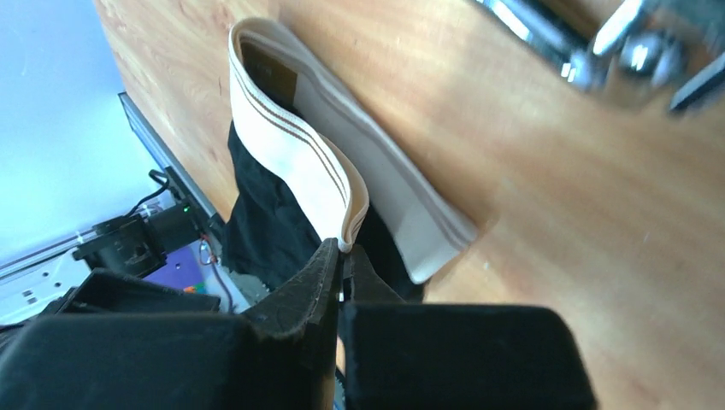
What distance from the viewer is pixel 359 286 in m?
0.093

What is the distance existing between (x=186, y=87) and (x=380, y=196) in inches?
10.85

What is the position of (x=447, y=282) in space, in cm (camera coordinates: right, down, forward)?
(4.2, 3.8, 17.4)

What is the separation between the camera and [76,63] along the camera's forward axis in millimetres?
596

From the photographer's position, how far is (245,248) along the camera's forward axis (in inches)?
12.38

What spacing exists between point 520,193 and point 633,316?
0.164 ft

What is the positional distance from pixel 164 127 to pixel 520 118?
511 mm

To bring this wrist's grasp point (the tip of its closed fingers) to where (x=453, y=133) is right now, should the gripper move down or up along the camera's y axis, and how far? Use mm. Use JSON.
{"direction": "up", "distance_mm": 43}

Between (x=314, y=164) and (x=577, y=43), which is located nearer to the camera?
(x=577, y=43)

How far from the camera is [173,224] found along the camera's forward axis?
1.734 feet

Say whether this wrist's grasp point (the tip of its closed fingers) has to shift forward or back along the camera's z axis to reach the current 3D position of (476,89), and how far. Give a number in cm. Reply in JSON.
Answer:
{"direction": "back", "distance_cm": 3.0}

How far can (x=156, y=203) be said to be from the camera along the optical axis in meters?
0.568

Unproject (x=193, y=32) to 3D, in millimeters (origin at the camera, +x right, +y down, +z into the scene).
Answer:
(-127, -131, 280)

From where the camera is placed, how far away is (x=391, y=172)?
0.162 metres

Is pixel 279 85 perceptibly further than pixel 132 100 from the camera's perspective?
No

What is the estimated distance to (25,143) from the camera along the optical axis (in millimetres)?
620

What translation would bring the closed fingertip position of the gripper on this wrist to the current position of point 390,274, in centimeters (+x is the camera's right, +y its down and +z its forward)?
(2.1, 1.7, 2.9)

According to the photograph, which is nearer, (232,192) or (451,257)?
(451,257)

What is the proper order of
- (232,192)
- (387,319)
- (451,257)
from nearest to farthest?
1. (387,319)
2. (451,257)
3. (232,192)

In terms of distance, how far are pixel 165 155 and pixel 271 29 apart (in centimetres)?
49.2

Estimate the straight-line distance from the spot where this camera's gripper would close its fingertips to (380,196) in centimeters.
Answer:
3.3

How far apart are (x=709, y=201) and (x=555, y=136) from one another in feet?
0.124

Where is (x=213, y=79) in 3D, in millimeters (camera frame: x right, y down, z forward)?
(-115, -98, 289)

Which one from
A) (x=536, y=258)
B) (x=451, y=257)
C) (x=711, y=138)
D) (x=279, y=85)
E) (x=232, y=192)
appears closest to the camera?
(x=711, y=138)

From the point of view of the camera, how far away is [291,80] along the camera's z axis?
18.5 cm

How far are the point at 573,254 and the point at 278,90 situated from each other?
15.5 cm

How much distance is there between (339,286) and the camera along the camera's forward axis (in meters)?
0.103
